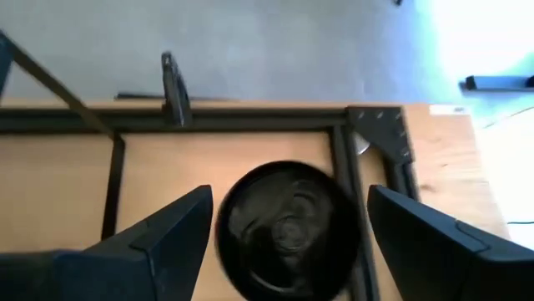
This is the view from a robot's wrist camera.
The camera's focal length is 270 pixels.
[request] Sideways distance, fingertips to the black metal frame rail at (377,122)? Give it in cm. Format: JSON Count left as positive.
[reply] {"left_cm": -10.5}
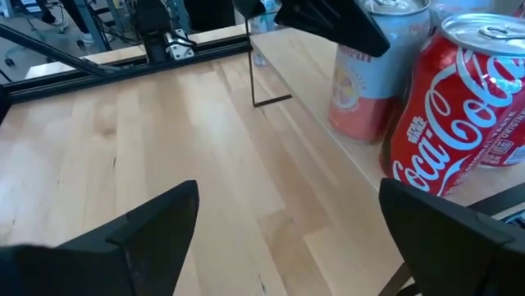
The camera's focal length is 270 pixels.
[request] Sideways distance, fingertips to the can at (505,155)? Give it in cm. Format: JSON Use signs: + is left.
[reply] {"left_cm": -17.0}
